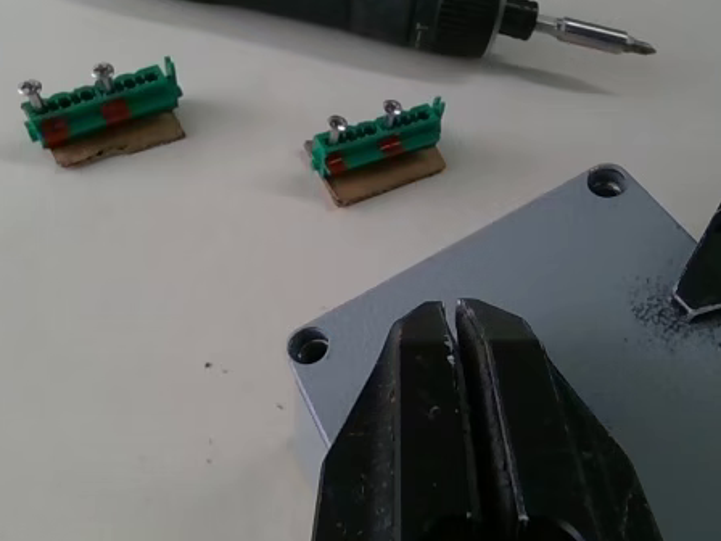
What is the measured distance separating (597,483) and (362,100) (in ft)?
0.656

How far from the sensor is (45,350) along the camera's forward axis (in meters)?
0.174

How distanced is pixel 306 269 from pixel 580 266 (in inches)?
3.93

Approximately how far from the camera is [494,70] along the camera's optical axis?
10.23 inches

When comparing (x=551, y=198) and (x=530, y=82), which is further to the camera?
(x=530, y=82)

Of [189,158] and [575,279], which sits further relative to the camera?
[189,158]

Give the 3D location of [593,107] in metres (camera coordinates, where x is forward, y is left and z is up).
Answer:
(0.256, -0.096, 0.067)

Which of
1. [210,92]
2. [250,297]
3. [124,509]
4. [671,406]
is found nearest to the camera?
[671,406]

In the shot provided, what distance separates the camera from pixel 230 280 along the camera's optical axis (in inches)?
7.63

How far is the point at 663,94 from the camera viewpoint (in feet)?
0.875

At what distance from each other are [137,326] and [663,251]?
138 millimetres

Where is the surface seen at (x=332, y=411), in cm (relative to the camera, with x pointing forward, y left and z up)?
(11.3, 0.5, -2.5)

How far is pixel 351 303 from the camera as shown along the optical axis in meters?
0.123

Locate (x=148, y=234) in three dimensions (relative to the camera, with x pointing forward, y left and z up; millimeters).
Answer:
(199, 65, 11)

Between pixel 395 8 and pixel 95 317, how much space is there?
0.497ft

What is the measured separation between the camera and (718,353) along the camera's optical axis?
0.351 feet

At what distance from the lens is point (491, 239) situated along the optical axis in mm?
124

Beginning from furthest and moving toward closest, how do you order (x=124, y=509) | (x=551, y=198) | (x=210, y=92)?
(x=210, y=92)
(x=124, y=509)
(x=551, y=198)

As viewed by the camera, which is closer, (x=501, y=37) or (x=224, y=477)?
(x=224, y=477)

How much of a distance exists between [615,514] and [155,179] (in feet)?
0.604

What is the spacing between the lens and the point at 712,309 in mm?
111

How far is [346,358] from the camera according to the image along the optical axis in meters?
0.117

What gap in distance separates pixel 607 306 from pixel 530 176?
126 mm
